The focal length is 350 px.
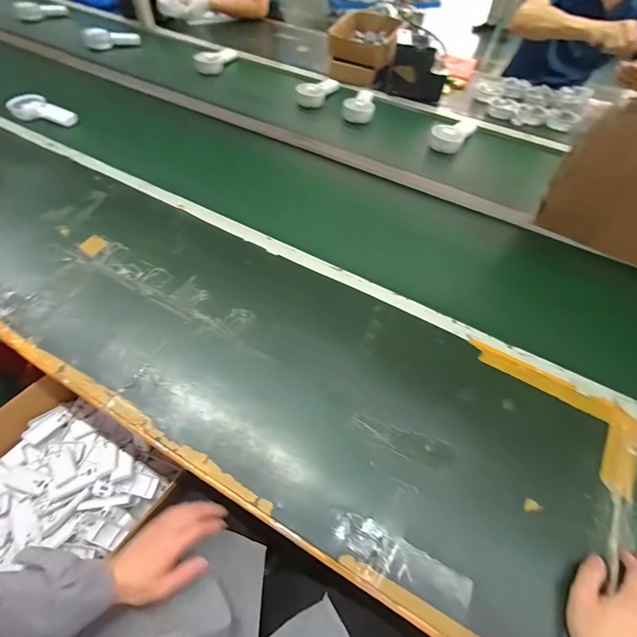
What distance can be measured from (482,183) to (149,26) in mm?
1384

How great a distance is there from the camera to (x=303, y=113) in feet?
3.770

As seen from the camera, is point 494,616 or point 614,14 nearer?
point 494,616

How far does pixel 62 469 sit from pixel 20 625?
0.448 metres

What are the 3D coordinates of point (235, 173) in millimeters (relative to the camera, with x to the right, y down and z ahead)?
(-259, -455, 1083)

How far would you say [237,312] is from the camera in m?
0.636

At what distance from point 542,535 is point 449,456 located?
0.479 feet

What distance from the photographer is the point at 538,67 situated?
4.103 feet

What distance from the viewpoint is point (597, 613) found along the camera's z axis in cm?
39.0

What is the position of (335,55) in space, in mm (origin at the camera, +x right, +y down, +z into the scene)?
(58, -889, 1167)

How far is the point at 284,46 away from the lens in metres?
1.597

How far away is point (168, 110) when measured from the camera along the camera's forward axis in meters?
0.958

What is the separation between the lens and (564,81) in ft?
3.985

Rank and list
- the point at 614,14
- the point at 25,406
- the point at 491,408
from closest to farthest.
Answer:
the point at 491,408
the point at 25,406
the point at 614,14

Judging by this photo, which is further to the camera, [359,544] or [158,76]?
[158,76]

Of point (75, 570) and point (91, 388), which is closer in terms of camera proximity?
point (75, 570)

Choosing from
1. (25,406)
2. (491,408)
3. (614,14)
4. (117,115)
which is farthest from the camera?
(614,14)

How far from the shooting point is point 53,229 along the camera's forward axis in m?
0.717

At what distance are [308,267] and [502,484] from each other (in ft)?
1.585

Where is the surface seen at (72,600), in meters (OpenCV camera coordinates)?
(-0.285, 0.326, 0.400)

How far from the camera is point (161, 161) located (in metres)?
1.042

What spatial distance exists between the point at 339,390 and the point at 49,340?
51.5cm

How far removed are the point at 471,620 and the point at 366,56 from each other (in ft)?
4.741
